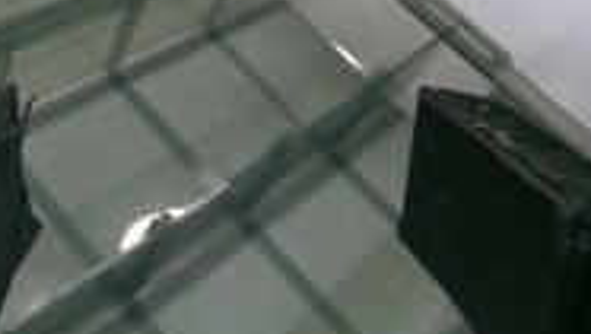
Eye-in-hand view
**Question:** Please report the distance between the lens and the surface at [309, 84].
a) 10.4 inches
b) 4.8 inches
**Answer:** a) 10.4 inches

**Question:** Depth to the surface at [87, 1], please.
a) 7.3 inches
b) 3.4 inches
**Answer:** a) 7.3 inches

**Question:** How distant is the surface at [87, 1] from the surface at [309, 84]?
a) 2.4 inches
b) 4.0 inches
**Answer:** b) 4.0 inches

